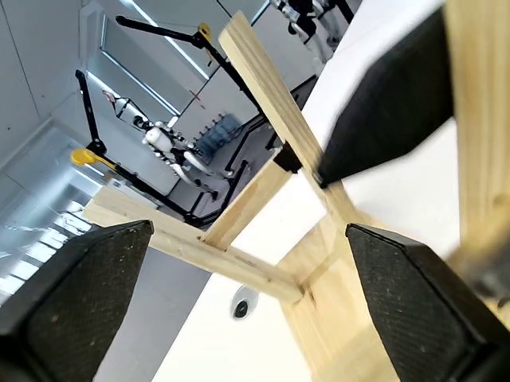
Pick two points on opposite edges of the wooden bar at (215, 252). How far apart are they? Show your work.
Physical size ≈ 21.6 cm
Opposite edges: (90, 201), (300, 288)
Size in pixels = √((300 - 90)² + (288 - 201)²) = 227 px
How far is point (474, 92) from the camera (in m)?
0.072
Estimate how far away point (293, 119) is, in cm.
17.8
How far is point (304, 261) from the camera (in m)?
0.290
